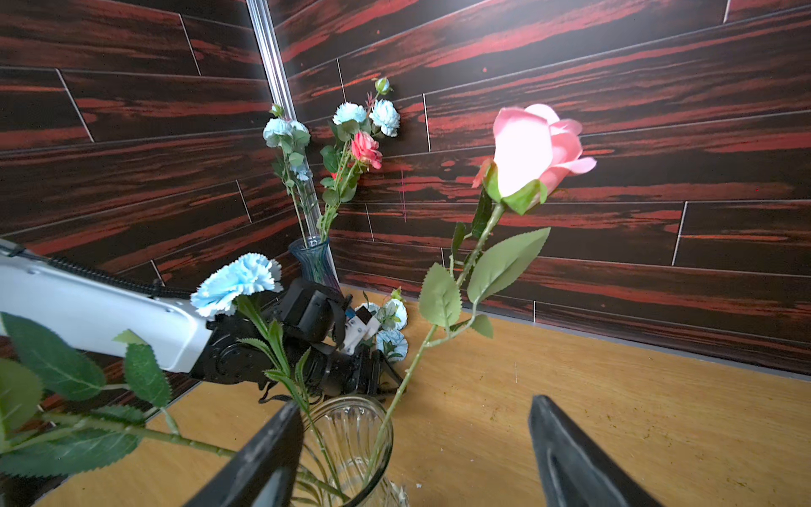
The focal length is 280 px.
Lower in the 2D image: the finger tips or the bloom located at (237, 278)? the finger tips
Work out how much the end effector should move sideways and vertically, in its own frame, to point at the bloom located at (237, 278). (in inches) left: 5.7in and down: 1.4in
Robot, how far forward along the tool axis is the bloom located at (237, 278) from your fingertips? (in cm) 13.7cm
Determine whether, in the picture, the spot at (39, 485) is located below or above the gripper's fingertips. below
